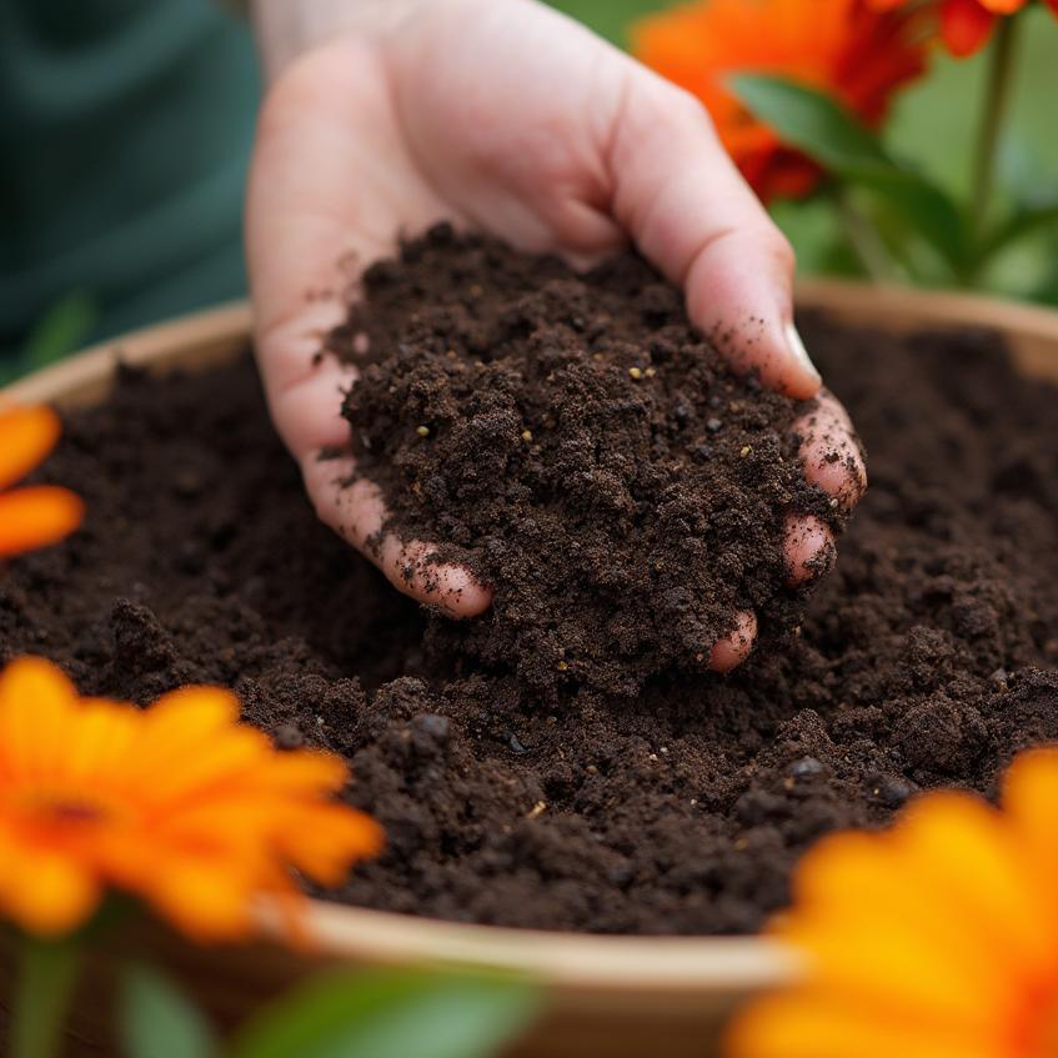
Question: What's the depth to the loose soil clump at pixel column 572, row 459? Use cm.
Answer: 38.3 cm.

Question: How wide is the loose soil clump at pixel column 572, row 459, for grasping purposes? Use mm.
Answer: 91 mm.

